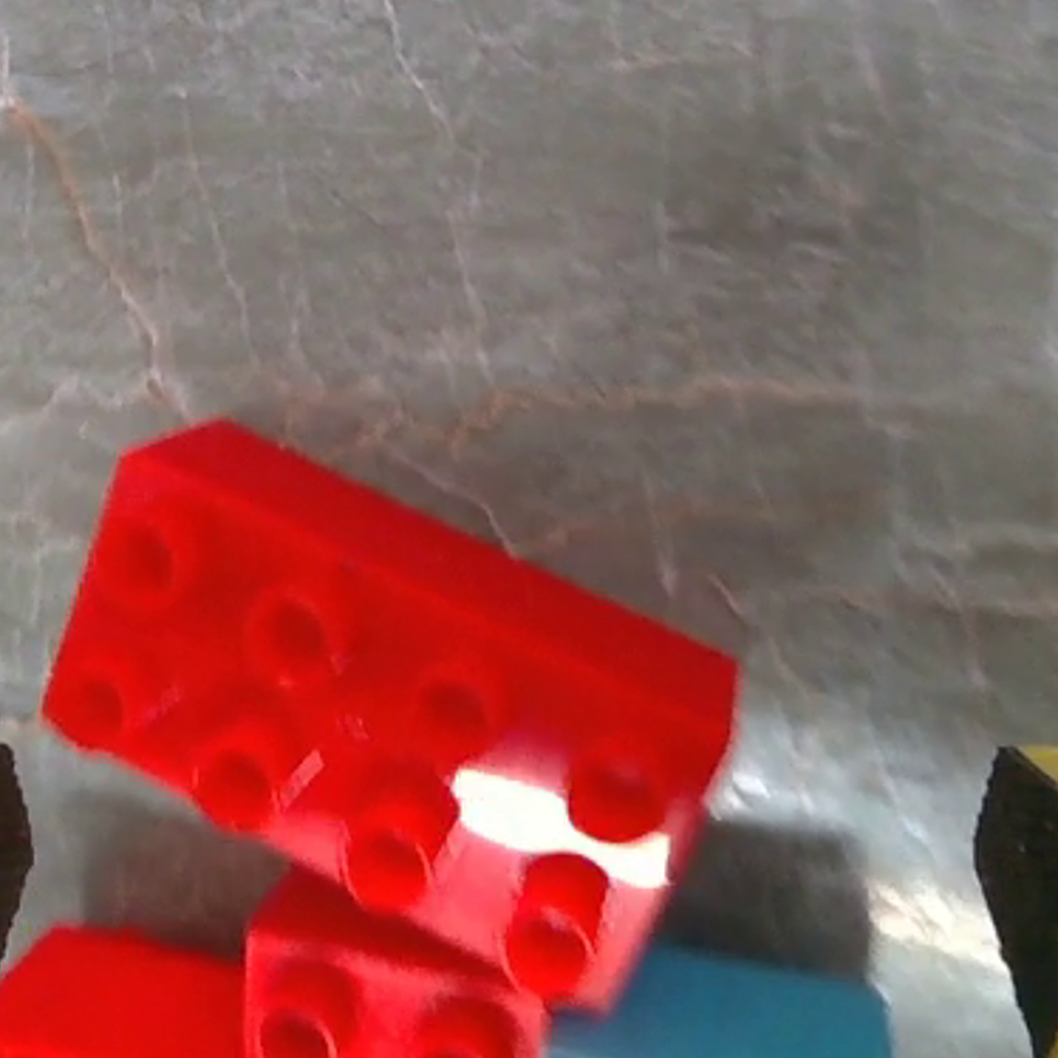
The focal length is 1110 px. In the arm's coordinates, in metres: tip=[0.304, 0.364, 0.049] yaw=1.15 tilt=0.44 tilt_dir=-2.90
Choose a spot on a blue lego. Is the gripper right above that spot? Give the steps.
Blue lego: at (700, 1011)
Where the gripper would land: (520, 762)
Offset right in the image ≈ 0.015 m
Offset up in the image ≈ -0.029 m
Image right, in the arm's axes = (cos(yaw), sin(yaw)) = (cos(1.15), sin(1.15)) = (0.408, 0.913)
Image up, in the arm's axes = (-sin(yaw), cos(yaw)) = (-0.913, 0.408)
Move = offset right × image right + offset up × image up = 0.015 × (0.408, 0.913) + (-0.029) × (-0.913, 0.408) = (0.033, 0.002) m
Goal = tip + move = (0.304, 0.364) + (0.033, 0.002) = (0.337, 0.366) m
Length of the move = √(0.033² + 0.002²) = 0.033 m
Lined up (within 0.02 m)? 0.033 ≥ 0.02, so no
